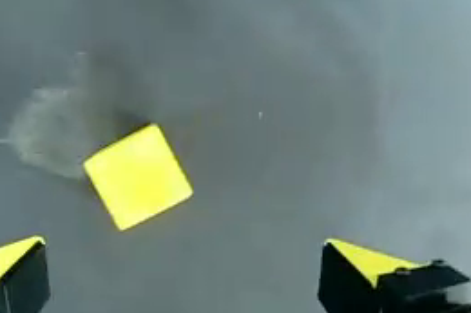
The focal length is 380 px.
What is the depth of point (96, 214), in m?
0.167
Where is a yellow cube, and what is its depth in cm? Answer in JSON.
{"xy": [138, 178], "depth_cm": 14.1}
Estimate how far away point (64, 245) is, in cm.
16.5
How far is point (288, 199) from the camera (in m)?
0.177
